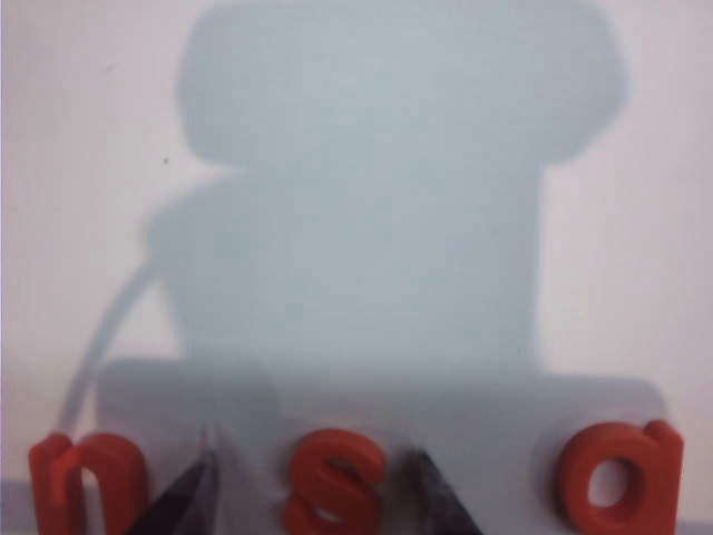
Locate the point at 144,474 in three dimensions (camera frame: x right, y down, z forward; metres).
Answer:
(-0.045, 0.043, 0.106)

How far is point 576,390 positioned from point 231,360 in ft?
0.221

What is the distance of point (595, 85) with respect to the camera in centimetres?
9.0

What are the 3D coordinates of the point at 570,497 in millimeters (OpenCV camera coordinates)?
(39, 43, 95)

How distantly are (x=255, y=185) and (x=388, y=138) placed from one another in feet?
0.088

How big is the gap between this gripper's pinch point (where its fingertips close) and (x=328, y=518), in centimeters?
1.6

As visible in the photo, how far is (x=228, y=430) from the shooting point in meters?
0.104

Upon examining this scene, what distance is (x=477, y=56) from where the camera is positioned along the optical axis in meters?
0.091

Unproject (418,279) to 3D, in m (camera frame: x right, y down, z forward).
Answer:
(0.011, 0.003, 0.097)

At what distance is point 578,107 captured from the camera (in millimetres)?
90

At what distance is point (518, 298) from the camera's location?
95 millimetres

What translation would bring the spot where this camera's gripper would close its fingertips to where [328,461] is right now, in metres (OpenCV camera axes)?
(0.002, 0.002, 0.005)

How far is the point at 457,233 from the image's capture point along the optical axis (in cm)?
9.5

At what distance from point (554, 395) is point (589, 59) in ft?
0.201

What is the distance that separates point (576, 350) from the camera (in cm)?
9.6

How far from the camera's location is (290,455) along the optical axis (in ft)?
0.339

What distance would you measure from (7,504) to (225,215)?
8.2 cm

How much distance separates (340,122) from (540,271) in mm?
46

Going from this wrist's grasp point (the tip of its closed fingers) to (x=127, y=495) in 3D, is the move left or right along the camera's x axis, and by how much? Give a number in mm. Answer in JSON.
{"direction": "left", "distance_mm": 38}

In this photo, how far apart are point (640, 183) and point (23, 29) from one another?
4.68 inches

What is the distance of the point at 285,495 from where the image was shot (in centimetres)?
10.4
